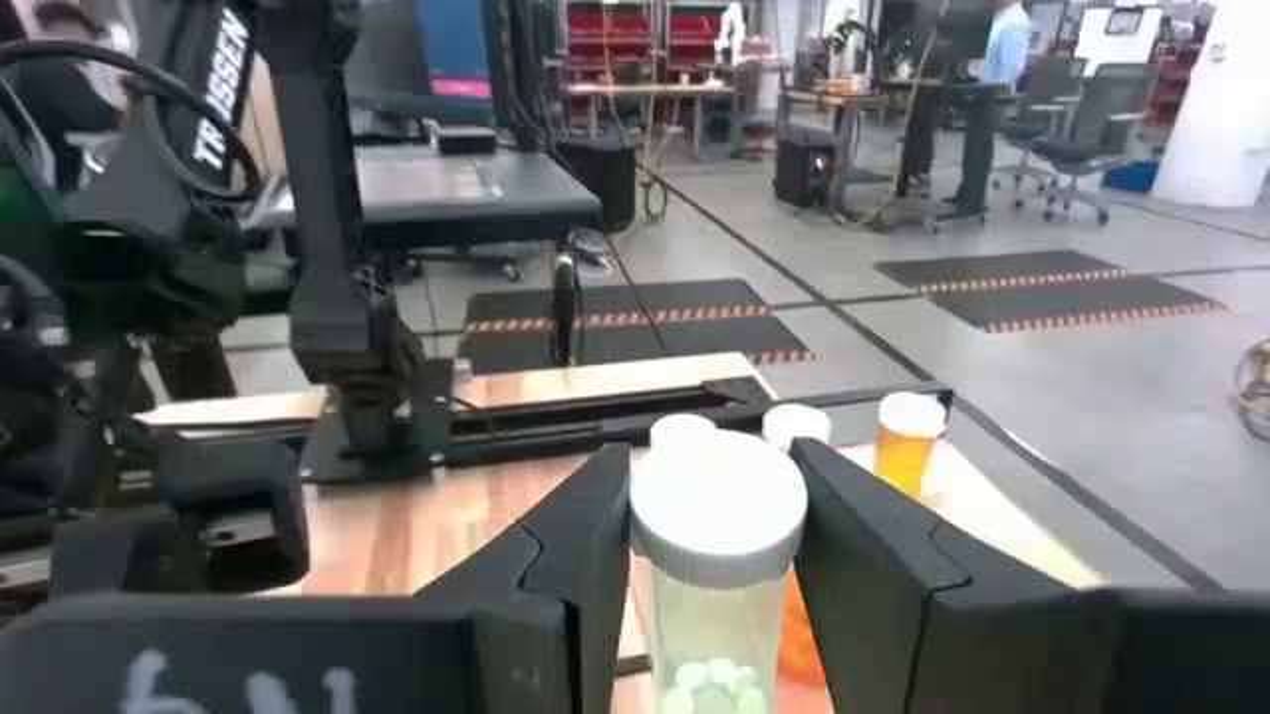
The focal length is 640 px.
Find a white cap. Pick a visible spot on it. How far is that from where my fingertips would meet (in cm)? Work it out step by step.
Where the fingertips would meet: at (706, 467), depth ≈ 10.9 cm
White cap: at (721, 496), depth ≈ 9.4 cm
Ahead = object depth - fingertip depth = 9.4 - 10.9 = -1.5 cm
Right of the fingertips ≈ 0.1 cm
Down from the fingertips ≈ 0.2 cm
Total distance = √(ahead² + right² + down²) = √((-1.5)² + 0.1² + 0.2²) = 1.5 cm
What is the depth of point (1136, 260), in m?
3.92
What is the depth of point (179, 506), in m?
0.21
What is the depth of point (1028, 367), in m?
2.61
